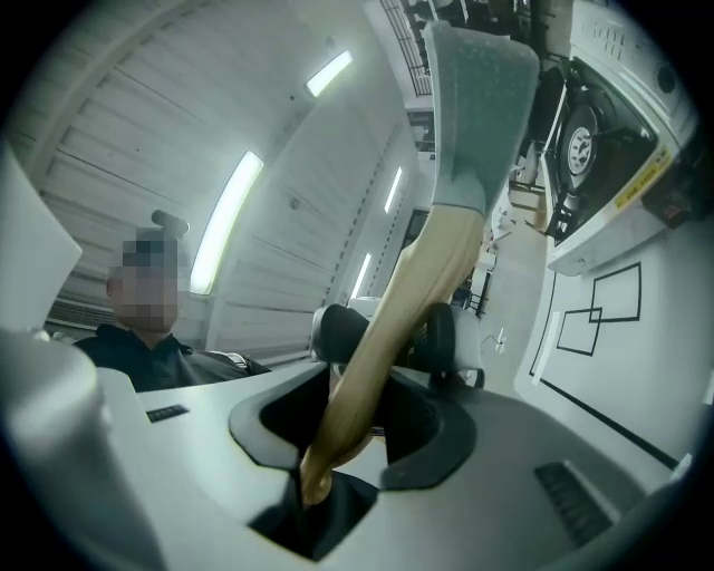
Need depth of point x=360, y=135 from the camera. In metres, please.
2.37 m
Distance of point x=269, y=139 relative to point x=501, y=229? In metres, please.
2.37 m
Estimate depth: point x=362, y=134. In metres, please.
2.38 m
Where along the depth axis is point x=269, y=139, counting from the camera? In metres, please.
1.33 m
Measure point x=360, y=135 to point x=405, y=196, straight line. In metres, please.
2.12 m
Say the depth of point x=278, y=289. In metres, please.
2.08 m
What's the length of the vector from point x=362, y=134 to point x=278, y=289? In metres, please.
2.89 m
